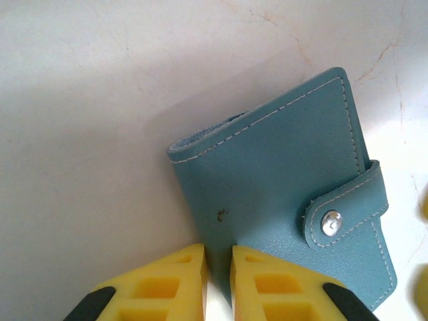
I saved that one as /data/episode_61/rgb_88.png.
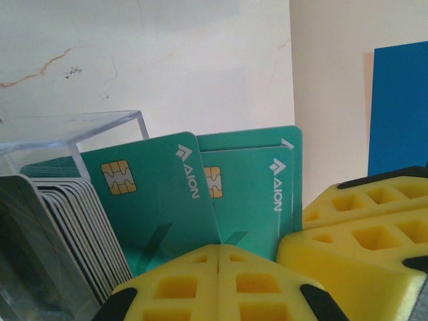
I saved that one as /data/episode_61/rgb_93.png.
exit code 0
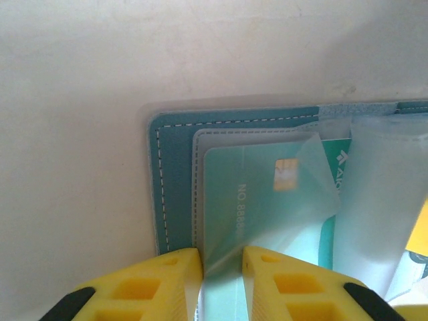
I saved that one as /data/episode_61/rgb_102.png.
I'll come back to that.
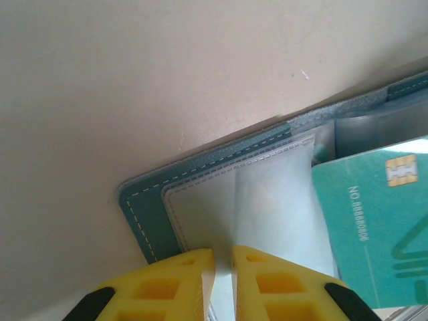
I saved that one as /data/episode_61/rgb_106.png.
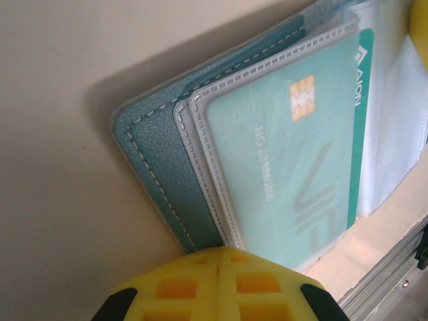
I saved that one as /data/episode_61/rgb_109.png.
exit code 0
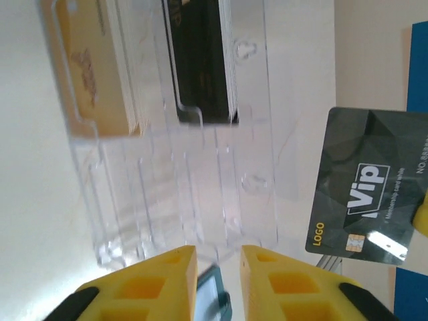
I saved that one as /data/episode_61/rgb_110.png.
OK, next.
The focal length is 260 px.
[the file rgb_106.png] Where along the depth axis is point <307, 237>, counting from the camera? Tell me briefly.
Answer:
Point <307, 237> sits about 98 mm away.
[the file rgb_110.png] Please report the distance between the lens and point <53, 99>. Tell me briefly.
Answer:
It's roughly 172 mm from the lens.
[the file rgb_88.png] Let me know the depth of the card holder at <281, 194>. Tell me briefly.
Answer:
Approximately 88 mm.
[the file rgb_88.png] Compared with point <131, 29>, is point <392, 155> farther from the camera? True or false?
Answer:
true
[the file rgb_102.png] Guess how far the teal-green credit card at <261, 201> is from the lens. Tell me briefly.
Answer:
I'd say 89 mm.
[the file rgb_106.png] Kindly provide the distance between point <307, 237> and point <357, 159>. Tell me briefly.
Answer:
About 34 mm apart.
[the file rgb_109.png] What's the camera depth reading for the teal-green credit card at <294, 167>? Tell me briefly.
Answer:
Close to 82 mm.
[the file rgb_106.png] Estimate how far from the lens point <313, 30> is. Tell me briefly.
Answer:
Depth: 79 mm.
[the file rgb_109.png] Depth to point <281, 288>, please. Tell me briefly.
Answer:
Estimated at 63 mm.
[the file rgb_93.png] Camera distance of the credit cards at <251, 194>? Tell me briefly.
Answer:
I'd say 83 mm.
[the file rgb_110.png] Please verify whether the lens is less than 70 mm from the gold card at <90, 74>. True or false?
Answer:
false
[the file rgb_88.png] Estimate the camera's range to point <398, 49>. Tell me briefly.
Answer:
The camera is 144 mm from point <398, 49>.
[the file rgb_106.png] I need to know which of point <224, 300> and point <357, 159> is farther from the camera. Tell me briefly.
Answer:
The more distant is point <224, 300>.
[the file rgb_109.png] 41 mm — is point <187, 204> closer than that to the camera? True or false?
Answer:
false
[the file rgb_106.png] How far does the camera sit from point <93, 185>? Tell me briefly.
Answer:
Around 70 mm.
